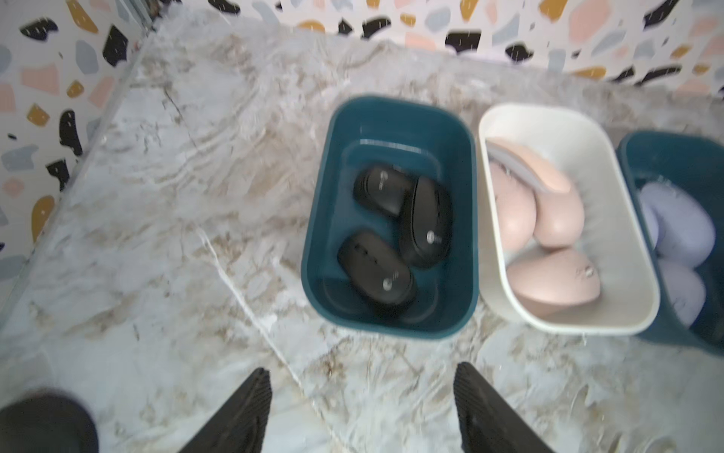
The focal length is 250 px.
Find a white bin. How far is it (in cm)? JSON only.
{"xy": [556, 131], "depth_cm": 32.3}
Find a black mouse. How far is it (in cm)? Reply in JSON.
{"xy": [380, 276], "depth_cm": 26.1}
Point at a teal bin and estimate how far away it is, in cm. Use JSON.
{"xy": [416, 137], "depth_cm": 32.6}
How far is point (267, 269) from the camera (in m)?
0.28
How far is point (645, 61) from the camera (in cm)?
41.8
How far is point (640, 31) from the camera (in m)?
0.38
